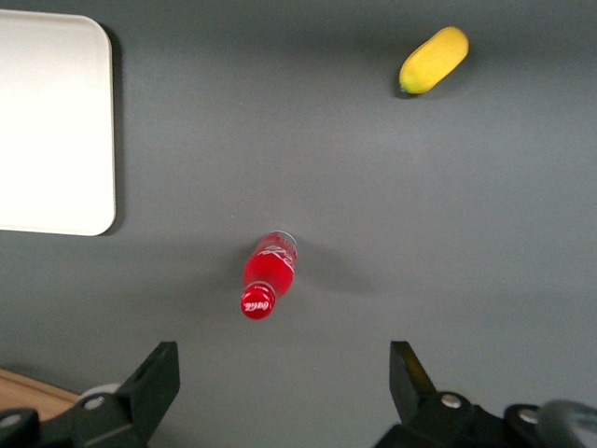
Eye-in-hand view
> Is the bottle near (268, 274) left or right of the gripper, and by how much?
2.4cm to the left
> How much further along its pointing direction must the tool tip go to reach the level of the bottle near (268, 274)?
About 18.5cm
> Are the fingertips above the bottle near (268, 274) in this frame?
No
